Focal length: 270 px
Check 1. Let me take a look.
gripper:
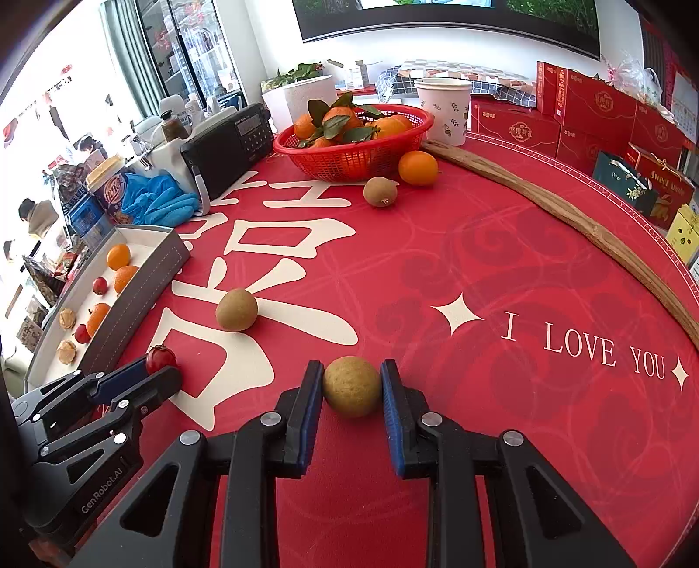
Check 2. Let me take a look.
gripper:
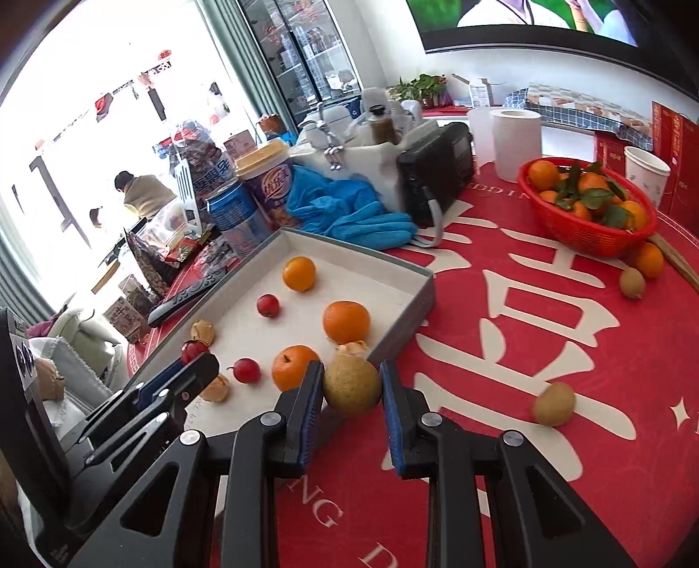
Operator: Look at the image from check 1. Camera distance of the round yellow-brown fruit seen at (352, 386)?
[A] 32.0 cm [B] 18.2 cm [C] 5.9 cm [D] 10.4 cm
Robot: D
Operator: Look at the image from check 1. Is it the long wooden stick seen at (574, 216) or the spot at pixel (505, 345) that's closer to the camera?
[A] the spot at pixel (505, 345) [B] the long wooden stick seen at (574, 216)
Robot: A
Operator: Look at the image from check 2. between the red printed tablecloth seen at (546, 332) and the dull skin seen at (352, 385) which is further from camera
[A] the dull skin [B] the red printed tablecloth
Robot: B
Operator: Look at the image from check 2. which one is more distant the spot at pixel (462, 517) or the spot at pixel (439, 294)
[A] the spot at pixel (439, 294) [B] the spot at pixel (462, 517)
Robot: A
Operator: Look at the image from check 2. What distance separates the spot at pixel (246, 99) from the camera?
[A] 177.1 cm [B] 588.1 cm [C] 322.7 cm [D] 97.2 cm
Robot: A
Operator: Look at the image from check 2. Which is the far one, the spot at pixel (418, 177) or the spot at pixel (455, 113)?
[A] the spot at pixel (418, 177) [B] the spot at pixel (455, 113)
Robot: B
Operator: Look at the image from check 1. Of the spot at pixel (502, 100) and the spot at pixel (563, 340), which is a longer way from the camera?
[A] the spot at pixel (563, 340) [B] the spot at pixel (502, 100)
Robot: B
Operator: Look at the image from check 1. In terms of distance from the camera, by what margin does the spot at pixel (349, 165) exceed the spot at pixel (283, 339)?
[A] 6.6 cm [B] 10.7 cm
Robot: A
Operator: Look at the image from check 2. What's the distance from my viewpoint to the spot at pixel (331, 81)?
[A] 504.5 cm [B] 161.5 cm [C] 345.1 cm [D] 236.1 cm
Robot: B
